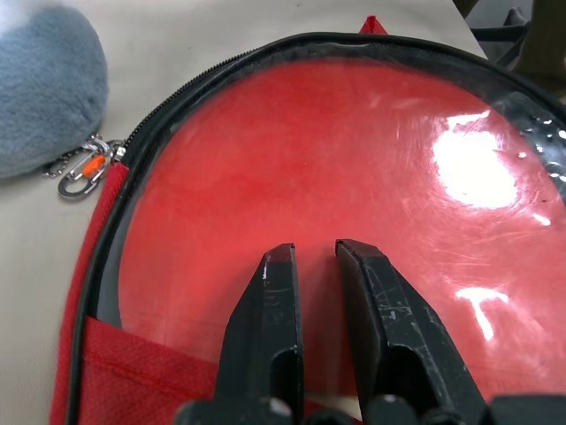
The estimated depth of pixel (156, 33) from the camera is 7.6 inches.
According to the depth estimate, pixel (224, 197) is 4.6 inches from the camera.
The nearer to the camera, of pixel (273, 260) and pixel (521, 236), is pixel (273, 260).
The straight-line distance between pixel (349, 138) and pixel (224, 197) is 2.1 inches.
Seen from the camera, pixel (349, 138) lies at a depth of 5.2 inches.
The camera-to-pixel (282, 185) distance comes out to 4.7 inches.
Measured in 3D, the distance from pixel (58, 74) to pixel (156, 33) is 3.8 inches.
